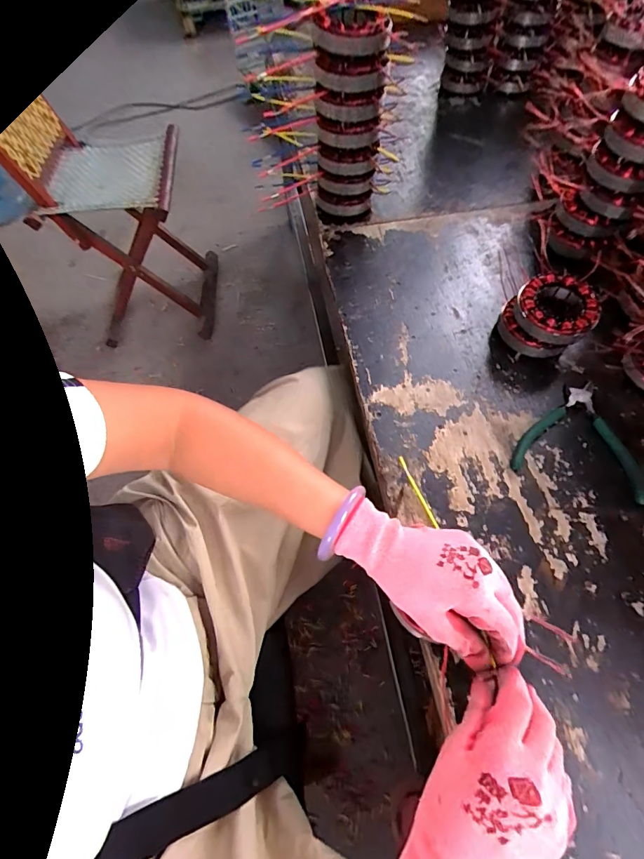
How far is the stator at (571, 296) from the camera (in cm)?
49.2
